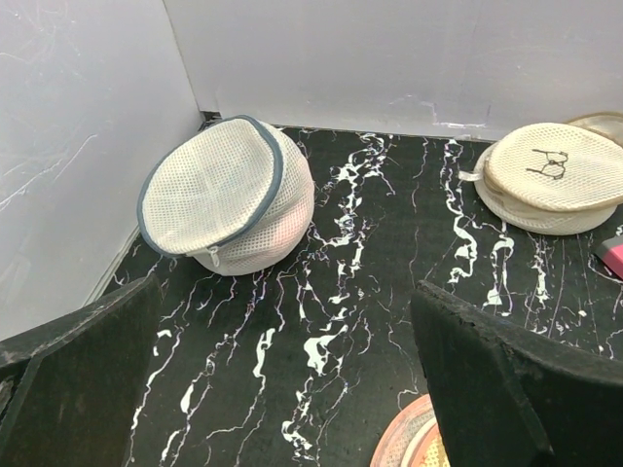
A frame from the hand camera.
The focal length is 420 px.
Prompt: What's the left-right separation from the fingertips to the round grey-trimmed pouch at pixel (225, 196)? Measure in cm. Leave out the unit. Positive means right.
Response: -6

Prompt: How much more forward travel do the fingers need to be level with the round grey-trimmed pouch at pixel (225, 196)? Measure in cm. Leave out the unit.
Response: 22

